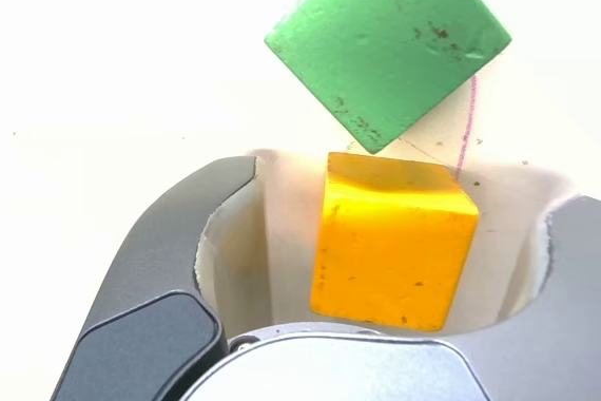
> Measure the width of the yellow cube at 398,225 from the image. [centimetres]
4.0 cm
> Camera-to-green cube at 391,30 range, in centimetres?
9.3 cm
